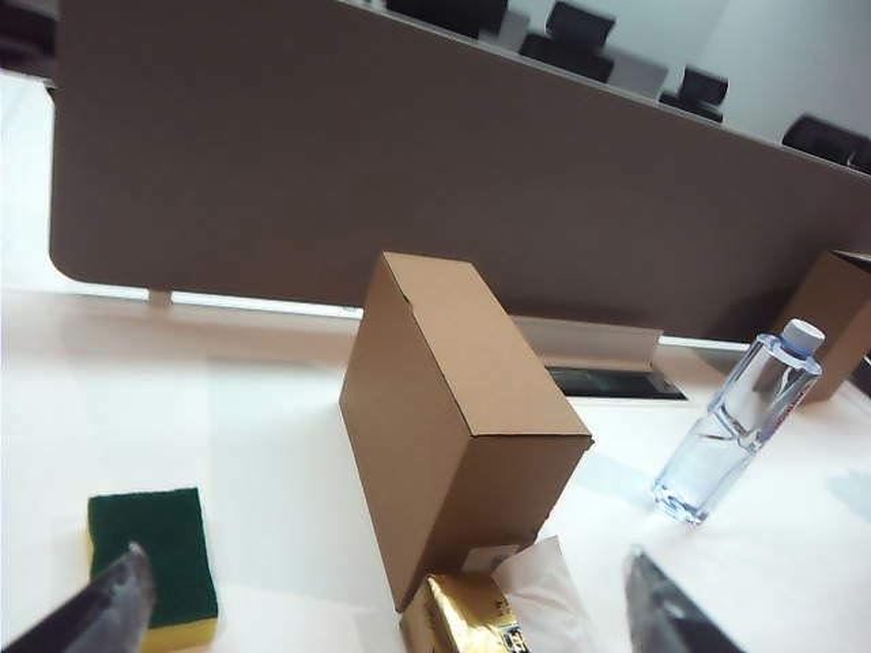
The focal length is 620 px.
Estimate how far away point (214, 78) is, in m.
0.536
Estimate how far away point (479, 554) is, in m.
0.433
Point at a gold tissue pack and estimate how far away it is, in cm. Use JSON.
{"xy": [457, 612], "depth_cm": 39.3}
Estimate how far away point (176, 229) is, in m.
0.605
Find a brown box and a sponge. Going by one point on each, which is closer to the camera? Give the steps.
Brown box: at (470, 442), depth ≈ 36.7 cm
Sponge: at (155, 520), depth ≈ 41.2 cm
Compare the depths: 36.7 < 41.2
Closer: brown box
